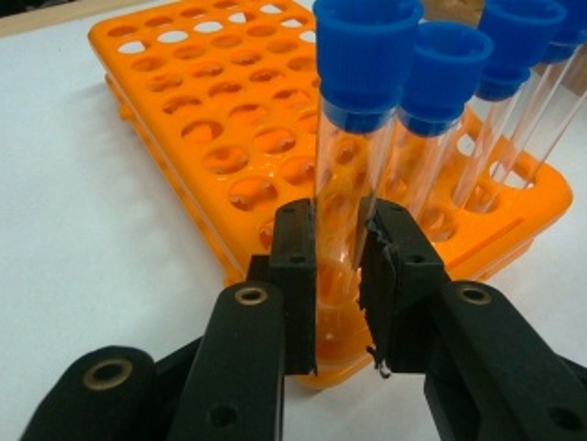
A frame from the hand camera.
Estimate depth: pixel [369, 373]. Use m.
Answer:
0.153 m.
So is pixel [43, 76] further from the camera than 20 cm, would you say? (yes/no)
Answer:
Yes.
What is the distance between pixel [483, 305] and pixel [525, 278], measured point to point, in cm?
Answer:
13.3 cm.
